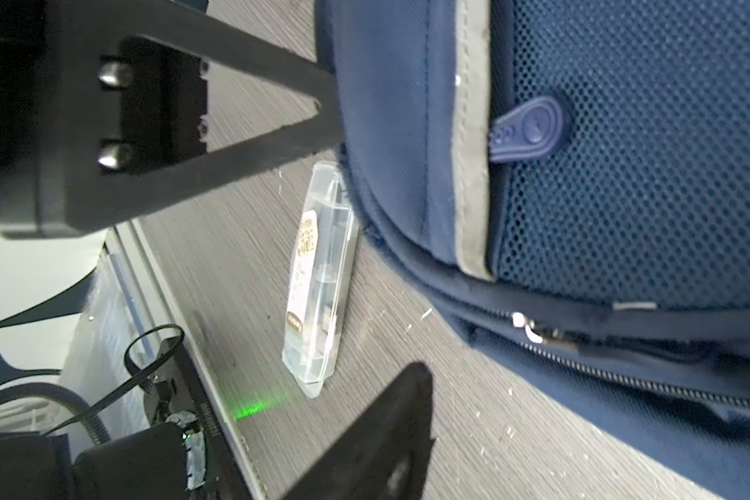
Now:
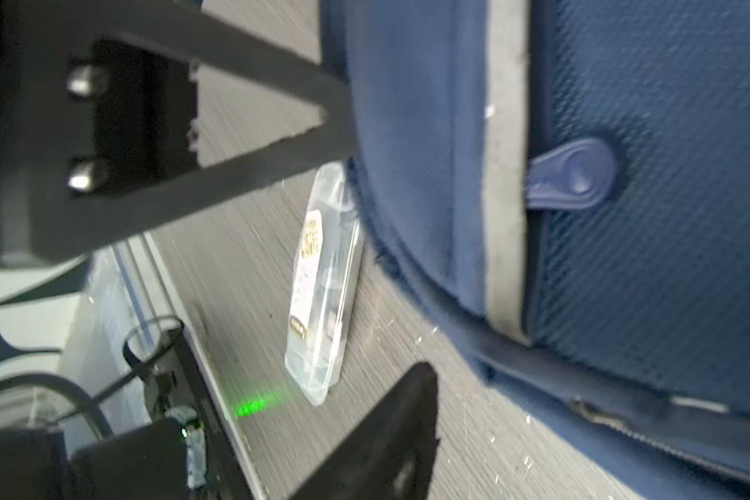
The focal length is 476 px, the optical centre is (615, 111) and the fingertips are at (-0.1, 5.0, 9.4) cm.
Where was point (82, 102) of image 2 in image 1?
[111, 91]
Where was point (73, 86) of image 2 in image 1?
[103, 78]
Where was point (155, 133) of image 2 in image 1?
[171, 123]
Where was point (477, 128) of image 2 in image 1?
[447, 94]
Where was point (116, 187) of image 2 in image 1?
[138, 167]
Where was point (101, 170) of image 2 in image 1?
[125, 152]
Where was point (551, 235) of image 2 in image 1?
[513, 184]
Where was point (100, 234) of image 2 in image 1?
[125, 207]
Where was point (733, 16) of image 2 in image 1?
out of view
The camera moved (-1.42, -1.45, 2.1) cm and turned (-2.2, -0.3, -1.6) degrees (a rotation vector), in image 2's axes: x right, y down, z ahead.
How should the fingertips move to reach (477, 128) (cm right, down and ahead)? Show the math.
Match in image 1: (447, 94)
Lens distortion: small
With the camera's turn undone = (447, 94) rotated by (2.2, 0.3, 1.6) degrees = (450, 71)
Shift in y = 71 - 128 = -57 px
Pixels from centre = 71 - 111 = -40 px
Depth = (focal length × move down - pixels from centre × move ahead) / shift = (476 × (-1.45) - (-40) × 2.1) / (-57) = (-690.2 - (-84)) / (-57) = -606.2 / (-57) = 10.6 cm
Right of the camera = (x - centre x) × depth / focal length = (477 - 615) × 10.6 / 476 = -3.1 cm
Down from the camera = (y - centre y) × depth / focal length = (128 - 111) × 10.6 / 476 = 0.4 cm
Offset = (right, down, depth) - fingertips = (-3.1, 0.4, 10.6) - (-0.1, 5.0, 9.4) = (-3.0, -4.6, 1.2) cm
Between the fingers? no
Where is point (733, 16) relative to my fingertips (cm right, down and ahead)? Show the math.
Match in image 1: out of view, so can't triangulate
Depth by eye ≈ 7.9 cm
Right of the camera = (x - centre x) × depth / focal length = (733 - 615) × 7.9 / 476 = 2.0 cm
Down from the camera = (y - centre y) × depth / focal length = (16 - 111) × 7.9 / 476 = -1.6 cm
Offset = (right, down, depth) - fingertips = (2.0, -1.6, 7.9) - (-0.1, 5.0, 9.4) = (2.1, -6.6, -1.5) cm
Between the fingers? no
